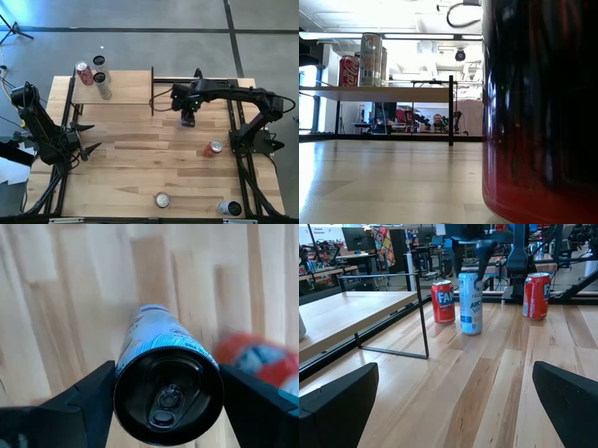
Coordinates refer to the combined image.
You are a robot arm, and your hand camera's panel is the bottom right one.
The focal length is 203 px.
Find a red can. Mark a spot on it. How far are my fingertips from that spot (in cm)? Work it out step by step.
Where the fingertips would meet: pixel (455, 372), depth ~ 11.0 cm
Red can: pixel (443, 302), depth ~ 57.7 cm
Forward = object depth - fingertip depth = 57.7 - 11.0 = 46.7 cm
Right of the fingertips ~ 0.8 cm
Down from the fingertips ~ -11.9 cm
Straight-line distance = sqrt(forward**2 + right**2 + down**2) = sqrt(46.7**2 + 0.8**2 + (-11.9)**2) = 48.2 cm
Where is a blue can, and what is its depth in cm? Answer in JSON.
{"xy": [471, 303], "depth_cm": 49.2}
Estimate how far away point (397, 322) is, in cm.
67.8
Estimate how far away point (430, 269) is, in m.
4.021
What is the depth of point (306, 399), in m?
0.066
